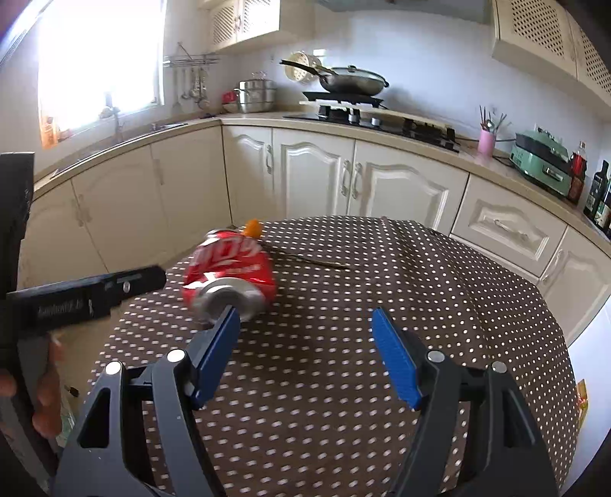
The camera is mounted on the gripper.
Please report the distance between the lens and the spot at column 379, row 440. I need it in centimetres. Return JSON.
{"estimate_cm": 12.4}
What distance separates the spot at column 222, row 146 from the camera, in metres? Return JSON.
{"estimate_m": 1.207}
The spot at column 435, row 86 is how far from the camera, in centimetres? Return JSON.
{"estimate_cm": 84.0}
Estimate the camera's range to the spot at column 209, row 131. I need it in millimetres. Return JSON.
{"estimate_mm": 1093}
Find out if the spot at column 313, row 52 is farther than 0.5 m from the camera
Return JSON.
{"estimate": true}
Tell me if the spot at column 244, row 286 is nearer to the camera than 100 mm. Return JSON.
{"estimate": false}
